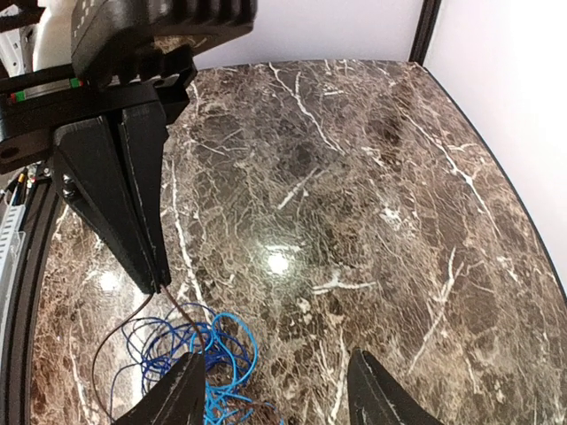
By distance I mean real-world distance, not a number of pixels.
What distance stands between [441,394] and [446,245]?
180 millimetres

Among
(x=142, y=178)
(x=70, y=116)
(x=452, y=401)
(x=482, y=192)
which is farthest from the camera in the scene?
(x=482, y=192)

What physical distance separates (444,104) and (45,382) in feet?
2.498

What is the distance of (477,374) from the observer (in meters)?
0.248

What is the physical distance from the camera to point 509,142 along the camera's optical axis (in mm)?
412

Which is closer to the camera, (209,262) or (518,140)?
(209,262)

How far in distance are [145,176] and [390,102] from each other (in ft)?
1.636

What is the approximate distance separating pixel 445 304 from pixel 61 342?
442 millimetres

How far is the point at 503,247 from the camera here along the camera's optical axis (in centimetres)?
33.2

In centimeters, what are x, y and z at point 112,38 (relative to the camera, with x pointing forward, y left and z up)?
(4.7, 3.2, 3.5)

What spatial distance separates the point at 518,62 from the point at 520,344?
428 mm

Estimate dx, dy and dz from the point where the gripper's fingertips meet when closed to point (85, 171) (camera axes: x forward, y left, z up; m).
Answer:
(0.003, 0.070, 0.067)

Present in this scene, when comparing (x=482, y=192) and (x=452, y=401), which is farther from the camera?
(x=482, y=192)

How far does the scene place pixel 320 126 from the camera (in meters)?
0.455

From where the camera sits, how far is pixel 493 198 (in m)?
0.377

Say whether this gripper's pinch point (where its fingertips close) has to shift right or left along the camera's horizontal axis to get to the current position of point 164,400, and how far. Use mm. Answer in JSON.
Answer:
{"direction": "left", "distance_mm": 28}

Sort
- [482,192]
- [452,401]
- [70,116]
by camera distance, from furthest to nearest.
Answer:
[482,192], [452,401], [70,116]

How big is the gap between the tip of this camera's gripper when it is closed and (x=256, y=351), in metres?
0.198

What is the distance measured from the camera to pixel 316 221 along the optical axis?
35.9 centimetres

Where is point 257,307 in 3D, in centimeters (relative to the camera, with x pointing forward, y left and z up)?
(30.2, 1.8, -9.7)

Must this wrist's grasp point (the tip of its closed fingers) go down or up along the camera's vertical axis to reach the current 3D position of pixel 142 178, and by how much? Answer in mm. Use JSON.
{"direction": "up", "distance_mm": 66}

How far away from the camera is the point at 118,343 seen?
0.901ft

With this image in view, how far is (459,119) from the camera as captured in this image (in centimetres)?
47.8

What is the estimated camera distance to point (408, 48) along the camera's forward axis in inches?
24.39

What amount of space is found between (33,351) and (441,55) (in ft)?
2.935

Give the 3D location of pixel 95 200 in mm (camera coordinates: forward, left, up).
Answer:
(101, 68, 5)
